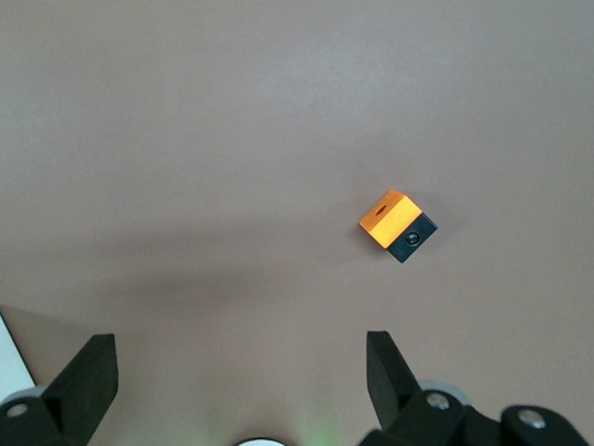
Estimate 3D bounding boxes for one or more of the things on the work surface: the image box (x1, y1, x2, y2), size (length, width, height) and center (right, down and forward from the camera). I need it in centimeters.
1. orange and black block: [360, 191, 438, 262], [7.4, 6.8, 7.4], [13.8, -0.2, 61.9] cm

